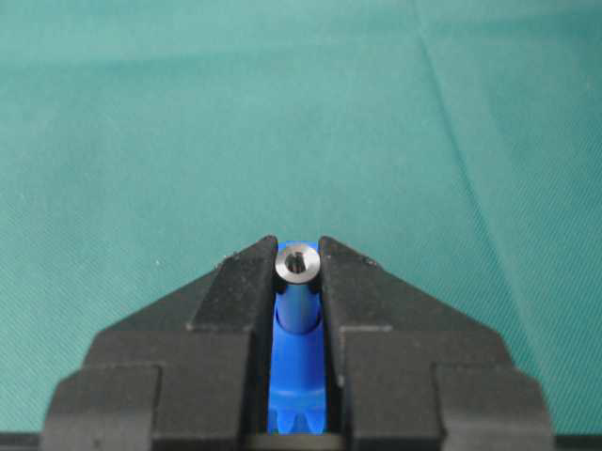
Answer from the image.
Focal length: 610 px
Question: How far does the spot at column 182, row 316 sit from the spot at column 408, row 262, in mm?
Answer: The Euclidean distance from the spot at column 408, row 262 to the spot at column 182, row 316 measures 154 mm.

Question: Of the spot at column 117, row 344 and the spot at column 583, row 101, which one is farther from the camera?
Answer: In terms of distance to the camera, between the spot at column 583, row 101 and the spot at column 117, row 344 the larger belongs to the spot at column 583, row 101.

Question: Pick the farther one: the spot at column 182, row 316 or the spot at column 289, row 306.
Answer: Comparing the spot at column 182, row 316 with the spot at column 289, row 306, the object at greater depth is the spot at column 289, row 306.

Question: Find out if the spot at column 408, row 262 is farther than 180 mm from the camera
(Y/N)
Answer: Y

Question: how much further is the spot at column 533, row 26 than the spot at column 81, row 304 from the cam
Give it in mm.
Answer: The spot at column 533, row 26 is more remote from the camera than the spot at column 81, row 304 by 78 mm.

